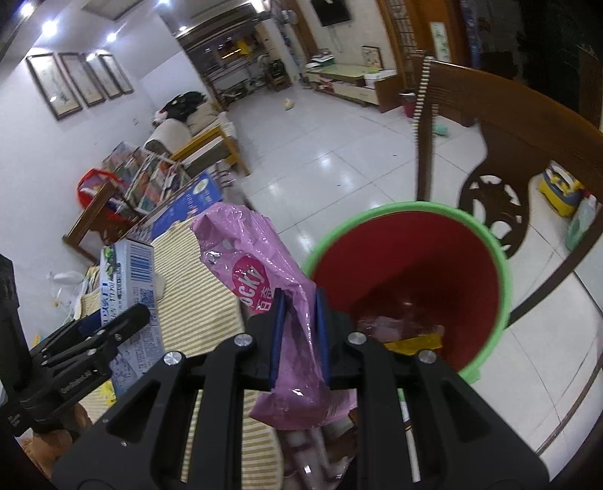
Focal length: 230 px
Operator: Where in the image can you see the pink snack wrapper?
Robot: (256, 264)
